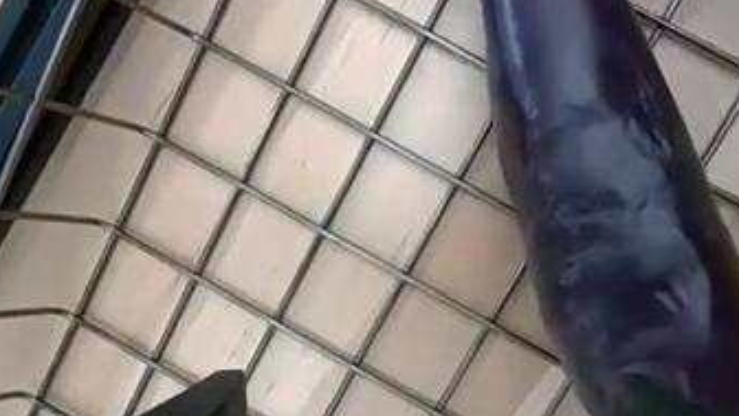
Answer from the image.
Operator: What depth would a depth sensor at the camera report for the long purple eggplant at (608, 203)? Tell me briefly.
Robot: Maybe 5 inches.
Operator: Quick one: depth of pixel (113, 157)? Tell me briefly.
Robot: Estimated at 8 inches.
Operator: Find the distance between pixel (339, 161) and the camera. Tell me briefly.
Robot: About 7 inches.
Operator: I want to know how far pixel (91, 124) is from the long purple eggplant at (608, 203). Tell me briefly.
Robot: About 5 inches apart.
